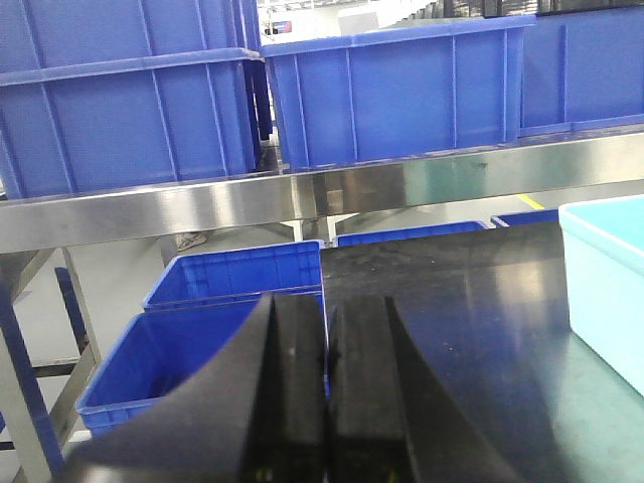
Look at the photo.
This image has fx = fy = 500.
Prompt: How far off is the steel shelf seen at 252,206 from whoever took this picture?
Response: About 62.9 centimeters from the camera.

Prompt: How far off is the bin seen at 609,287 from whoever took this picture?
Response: About 33.4 centimeters from the camera.

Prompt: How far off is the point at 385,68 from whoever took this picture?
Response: About 64.7 centimeters from the camera.

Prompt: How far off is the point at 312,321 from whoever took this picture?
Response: About 10.7 centimeters from the camera.

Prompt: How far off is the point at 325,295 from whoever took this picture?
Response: About 51.8 centimeters from the camera.

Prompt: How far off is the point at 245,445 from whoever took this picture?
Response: About 6.1 centimeters from the camera.

